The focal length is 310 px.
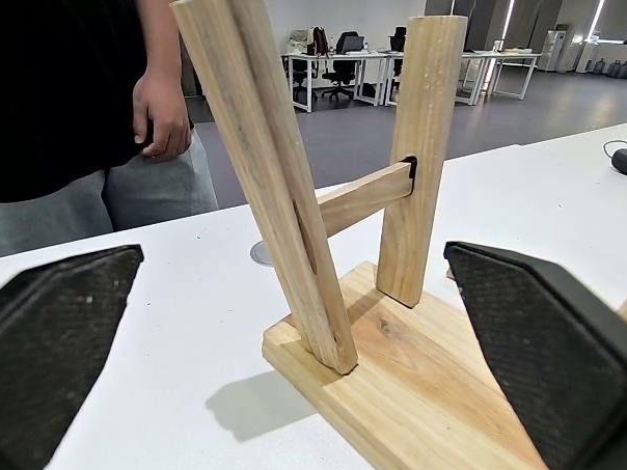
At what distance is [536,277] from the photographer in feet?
0.208

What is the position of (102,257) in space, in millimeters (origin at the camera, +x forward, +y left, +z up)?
(80, 54, -6)

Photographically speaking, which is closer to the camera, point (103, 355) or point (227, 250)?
point (103, 355)

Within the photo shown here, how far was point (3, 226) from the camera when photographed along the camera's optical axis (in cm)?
45.1

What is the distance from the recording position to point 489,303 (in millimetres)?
76

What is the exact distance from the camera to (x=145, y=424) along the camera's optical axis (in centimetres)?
21.0

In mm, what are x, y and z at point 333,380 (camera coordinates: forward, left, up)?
(212, -14, -100)

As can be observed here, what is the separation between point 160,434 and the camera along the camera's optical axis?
206 millimetres

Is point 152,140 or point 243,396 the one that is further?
point 152,140

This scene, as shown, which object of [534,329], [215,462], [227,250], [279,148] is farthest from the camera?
[227,250]

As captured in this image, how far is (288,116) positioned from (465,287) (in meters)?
0.093

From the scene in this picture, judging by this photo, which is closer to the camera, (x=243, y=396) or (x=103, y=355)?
(x=103, y=355)

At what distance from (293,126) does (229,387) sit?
0.198 m

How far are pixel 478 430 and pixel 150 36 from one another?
0.591 meters

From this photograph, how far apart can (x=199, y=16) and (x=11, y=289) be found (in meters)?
0.103

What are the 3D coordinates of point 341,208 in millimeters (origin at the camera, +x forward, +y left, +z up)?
(191, -17, 16)

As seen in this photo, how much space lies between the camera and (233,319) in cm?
29.5

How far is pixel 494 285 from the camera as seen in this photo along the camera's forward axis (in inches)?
2.92

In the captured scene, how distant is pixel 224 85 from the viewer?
12.2 cm

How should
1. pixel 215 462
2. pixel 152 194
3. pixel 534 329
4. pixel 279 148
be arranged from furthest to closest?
pixel 152 194 > pixel 215 462 > pixel 279 148 > pixel 534 329

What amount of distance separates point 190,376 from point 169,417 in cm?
3.3

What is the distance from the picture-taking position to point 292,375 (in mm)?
230

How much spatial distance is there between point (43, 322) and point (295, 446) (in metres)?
0.188
